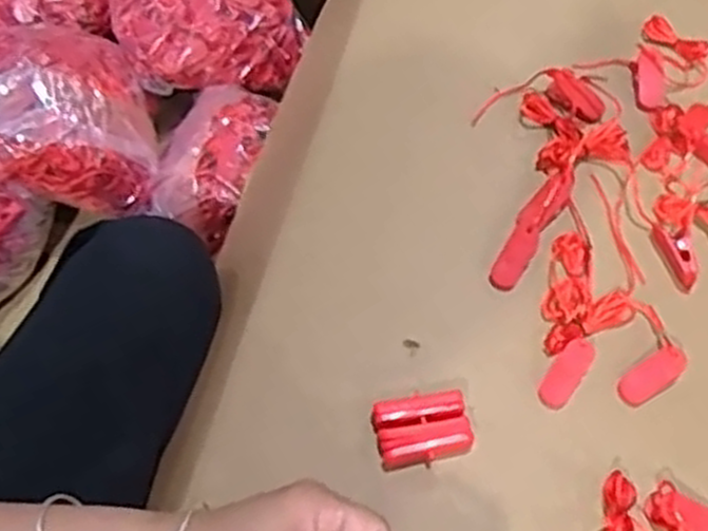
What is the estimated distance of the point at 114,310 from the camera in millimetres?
634

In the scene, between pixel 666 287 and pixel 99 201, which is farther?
pixel 99 201

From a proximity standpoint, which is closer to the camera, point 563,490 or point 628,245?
point 563,490

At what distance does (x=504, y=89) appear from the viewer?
68.4cm

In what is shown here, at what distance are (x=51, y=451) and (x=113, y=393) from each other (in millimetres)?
57

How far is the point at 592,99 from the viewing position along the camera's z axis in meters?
0.655

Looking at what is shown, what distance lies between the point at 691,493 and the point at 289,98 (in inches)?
19.09

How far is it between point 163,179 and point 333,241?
9.66 inches

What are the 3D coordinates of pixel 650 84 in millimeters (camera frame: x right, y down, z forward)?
(241, -146, 677)

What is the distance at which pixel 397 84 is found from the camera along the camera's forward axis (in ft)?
2.268

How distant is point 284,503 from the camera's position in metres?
0.434

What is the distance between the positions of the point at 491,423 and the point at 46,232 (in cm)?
48.1

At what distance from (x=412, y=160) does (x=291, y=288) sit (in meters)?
0.141

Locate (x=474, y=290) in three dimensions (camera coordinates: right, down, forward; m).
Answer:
(0.088, 0.019, 0.614)

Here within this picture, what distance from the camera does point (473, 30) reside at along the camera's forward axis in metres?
0.707

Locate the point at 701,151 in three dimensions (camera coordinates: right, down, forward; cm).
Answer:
(26.5, -8.7, 63.6)

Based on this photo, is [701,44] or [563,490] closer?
[563,490]

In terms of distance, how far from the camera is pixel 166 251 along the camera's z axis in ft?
2.127

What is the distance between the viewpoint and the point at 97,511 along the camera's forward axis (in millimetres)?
445

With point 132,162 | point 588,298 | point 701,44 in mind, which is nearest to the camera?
point 588,298

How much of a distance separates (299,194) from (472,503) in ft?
0.883

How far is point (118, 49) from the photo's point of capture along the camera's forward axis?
0.825 meters

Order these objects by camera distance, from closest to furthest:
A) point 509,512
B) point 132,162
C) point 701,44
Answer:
1. point 509,512
2. point 701,44
3. point 132,162
